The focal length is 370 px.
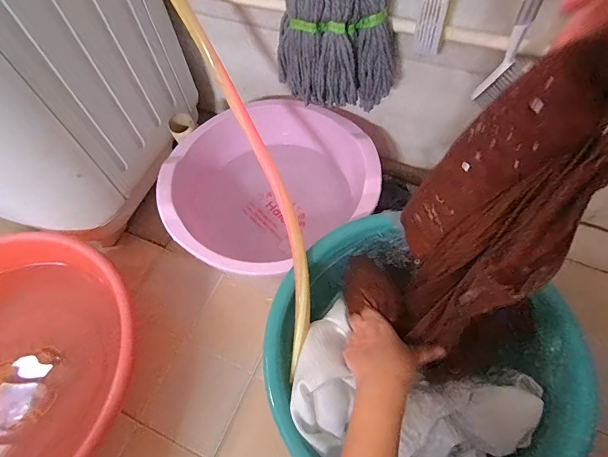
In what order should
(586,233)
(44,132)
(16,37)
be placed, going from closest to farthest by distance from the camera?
(16,37), (44,132), (586,233)

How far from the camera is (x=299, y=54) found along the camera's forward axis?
57.3 centimetres

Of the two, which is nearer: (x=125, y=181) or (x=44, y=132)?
(x=44, y=132)

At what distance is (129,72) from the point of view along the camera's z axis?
64.6 centimetres

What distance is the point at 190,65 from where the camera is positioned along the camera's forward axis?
0.83 m

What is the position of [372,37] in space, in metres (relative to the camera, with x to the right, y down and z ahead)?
(0.097, -0.272, 0.530)

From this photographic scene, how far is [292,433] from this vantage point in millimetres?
470

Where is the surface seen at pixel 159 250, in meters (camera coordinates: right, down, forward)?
(-0.313, 0.047, 0.807)

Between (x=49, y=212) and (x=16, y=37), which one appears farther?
(x=49, y=212)

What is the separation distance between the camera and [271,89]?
0.84 meters

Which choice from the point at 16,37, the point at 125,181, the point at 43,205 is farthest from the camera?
the point at 125,181

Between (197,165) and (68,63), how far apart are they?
0.874ft

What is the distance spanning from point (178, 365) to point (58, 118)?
48.3 centimetres

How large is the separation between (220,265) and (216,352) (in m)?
0.26

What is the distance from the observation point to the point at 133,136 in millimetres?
694

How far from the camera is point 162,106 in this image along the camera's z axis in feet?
2.46

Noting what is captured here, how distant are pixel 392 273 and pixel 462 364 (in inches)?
6.37

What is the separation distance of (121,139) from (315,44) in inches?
15.10

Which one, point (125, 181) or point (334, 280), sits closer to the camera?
point (334, 280)

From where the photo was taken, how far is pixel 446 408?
1.635ft

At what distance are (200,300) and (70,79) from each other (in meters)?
0.47

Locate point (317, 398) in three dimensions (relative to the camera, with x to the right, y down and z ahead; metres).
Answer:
(0.018, 0.222, 0.488)

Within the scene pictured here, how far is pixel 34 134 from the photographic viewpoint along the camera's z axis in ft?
1.78
